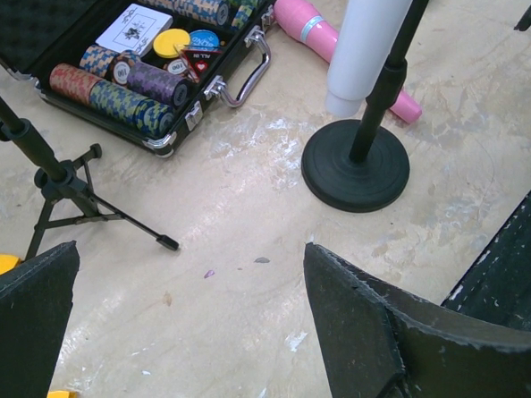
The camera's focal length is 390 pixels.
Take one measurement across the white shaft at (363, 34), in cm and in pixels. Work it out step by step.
True size ≈ 3.0 cm
Edge pixels: (342, 25), (391, 46)
Size in pixels = √((391 − 342)² + (46 − 25)²) = 53 px
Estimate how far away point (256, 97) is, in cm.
47.4
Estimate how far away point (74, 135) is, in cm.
48.0
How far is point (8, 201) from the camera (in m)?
0.45
